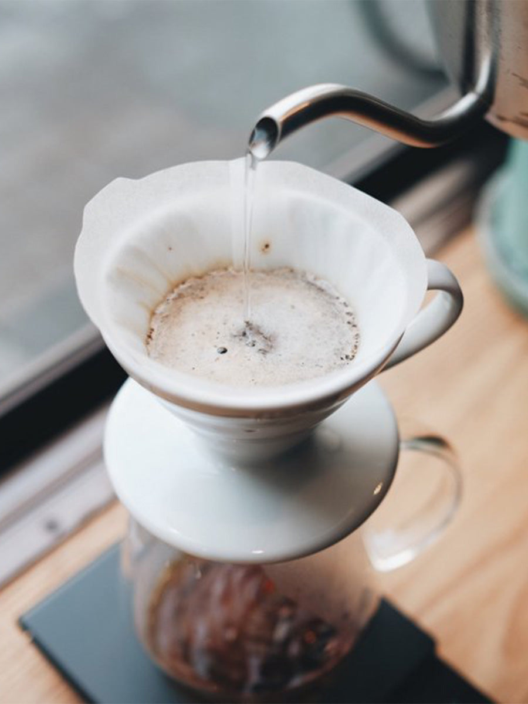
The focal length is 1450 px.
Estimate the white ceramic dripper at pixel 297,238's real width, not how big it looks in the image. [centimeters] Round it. 13 cm
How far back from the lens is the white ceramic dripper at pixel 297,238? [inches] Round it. 19 in
